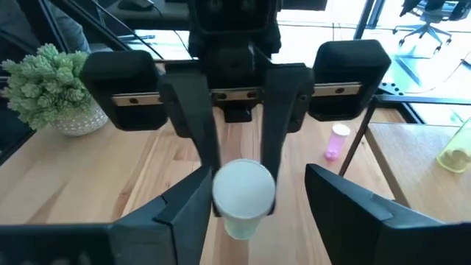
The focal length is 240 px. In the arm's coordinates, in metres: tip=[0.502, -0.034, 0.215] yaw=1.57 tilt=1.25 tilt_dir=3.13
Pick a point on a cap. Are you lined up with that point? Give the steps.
Cap: at (243, 187)
Going straight down, the gripper lands at: (263, 173)
Offset right in the picture ≈ -0.009 m
Offset up in the picture ≈ -0.012 m
Picture right, in the arm's axes = (cos(yaw), sin(yaw)) = (cos(1.57), sin(1.57)) = (0.001, 1.000)
Picture up, in the arm's axes = (-sin(yaw), cos(yaw)) = (-1.000, 0.001)
Move = offset right * picture right + offset up * picture up = -0.009 * (0.001, 1.000) + (-0.012) * (-1.000, 0.001) = (0.012, -0.009) m
Goal = tip + move = (0.502, -0.034) + (0.012, -0.009) = (0.514, -0.043) m
Distance to move = sqrt(0.012^2 + (-0.009)^2) = 0.015 m
Lined up (within 0.02 m)? 0.015 < 0.02, so yes
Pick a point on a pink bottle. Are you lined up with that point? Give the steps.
Pink bottle: at (338, 141)
Going straight down, the gripper lands at: (263, 173)
Offset right in the picture ≈ 0.150 m
Offset up in the picture ≈ 0.211 m
Picture right, in the arm's axes = (cos(yaw), sin(yaw)) = (cos(1.57), sin(1.57)) = (0.001, 1.000)
Picture up, in the arm's axes = (-sin(yaw), cos(yaw)) = (-1.000, 0.001)
Move = offset right * picture right + offset up * picture up = 0.150 * (0.001, 1.000) + 0.211 * (-1.000, 0.001) = (-0.211, 0.150) m
Goal = tip + move = (0.502, -0.034) + (-0.211, 0.150) = (0.291, 0.116) m
Distance to move = sqrt((-0.211)^2 + 0.150^2) = 0.259 m
Lined up (within 0.02 m)? 0.259 >= 0.02, so no
